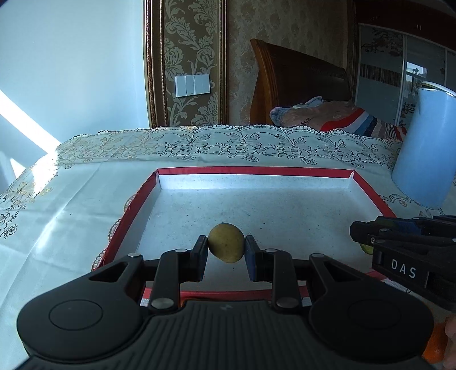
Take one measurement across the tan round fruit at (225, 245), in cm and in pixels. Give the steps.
Physical span ≈ 2.8 cm
Edge pixels: (225, 261), (226, 223)
Span in the image = sqrt((226 - 225)^2 + (261 - 223)^2) = 38 px
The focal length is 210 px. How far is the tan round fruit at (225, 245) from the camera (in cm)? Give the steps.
Distance from the camera = focal length * physical span / span in the image = 210 * 2.8 / 38 = 15.5 cm
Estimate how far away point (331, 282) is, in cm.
6.8
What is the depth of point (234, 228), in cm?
15.3
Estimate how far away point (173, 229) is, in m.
0.246
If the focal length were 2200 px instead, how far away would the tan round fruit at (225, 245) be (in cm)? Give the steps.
Distance from the camera = focal length * physical span / span in the image = 2200 * 2.8 / 38 = 162.1 cm
